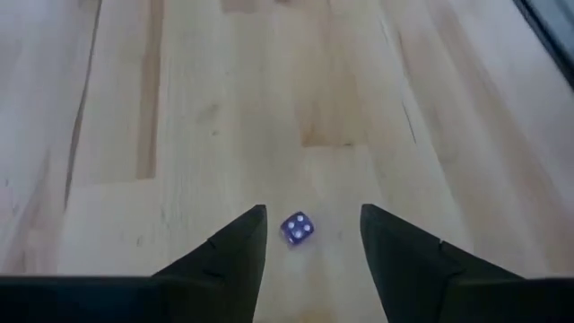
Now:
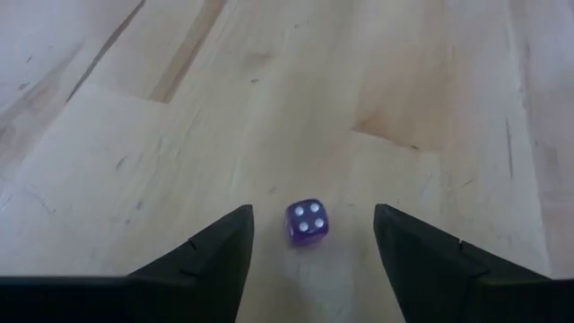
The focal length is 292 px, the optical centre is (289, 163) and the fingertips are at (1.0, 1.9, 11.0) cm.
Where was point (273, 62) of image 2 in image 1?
[222, 110]
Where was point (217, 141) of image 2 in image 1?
[207, 192]
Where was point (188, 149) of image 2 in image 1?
[188, 207]
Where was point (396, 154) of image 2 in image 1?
[338, 155]
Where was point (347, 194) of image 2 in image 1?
[318, 198]
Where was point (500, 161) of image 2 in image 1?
[407, 138]
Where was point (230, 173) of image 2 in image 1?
[229, 213]
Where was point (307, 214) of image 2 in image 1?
[297, 225]
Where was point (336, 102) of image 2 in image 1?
[282, 127]
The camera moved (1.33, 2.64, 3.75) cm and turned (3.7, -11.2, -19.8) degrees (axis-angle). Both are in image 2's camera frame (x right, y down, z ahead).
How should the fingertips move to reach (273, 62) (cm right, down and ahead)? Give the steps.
In image 1: (222, 110)
Lens distortion: small
With the camera's turn undone = (222, 110) rotated by (-3.7, 11.2, 19.8) degrees = (297, 120)
Disparity in y = 120 - 62 = 58 px
Pixels from centre = 120 - 163 = -43 px
Depth = (focal length * move down - pixels from centre * move ahead) / disparity = (292 * 2.64 - (-43) * 3.75) / 58 = (770.88 - (-161.25)) / 58 = 932.13 / 58 = 16.1 cm
Right of the camera = (x - centre x) * depth / focal length = (273 - 289) * 16.1 / 292 = -0.9 cm
Down from the camera = (y - centre y) * depth / focal length = (62 - 163) * 16.1 / 292 = -5.6 cm
Offset = (right, down, depth) - fingertips = (-0.9, -5.6, 16.1) - (1.0, 1.9, 11.0) = (-1.9, -7.5, 5.1) cm
Between the fingers? no
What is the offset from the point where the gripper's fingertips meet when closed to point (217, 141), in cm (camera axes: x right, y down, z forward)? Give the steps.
In image 1: (207, 192)
Lens distortion: small
With the camera's turn undone = (207, 192) rotated by (-3.7, 11.2, 19.8) degrees = (257, 190)
Disparity in y = 190 - 141 = 49 px
Pixels from centre = 190 - 163 = 27 px
Depth = (focal length * move down - pixels from centre * move ahead) / disparity = (292 * 2.64 - 27 * 3.75) / 49 = (770.88 - 101.25) / 49 = 669.63 / 49 = 13.7 cm
Right of the camera = (x - centre x) * depth / focal length = (217 - 289) * 13.7 / 292 = -3.4 cm
Down from the camera = (y - centre y) * depth / focal length = (141 - 163) * 13.7 / 292 = -1.0 cm
Offset = (right, down, depth) - fingertips = (-3.4, -1.0, 13.7) - (1.0, 1.9, 11.0) = (-4.4, -2.9, 2.7) cm
Between the fingers? no
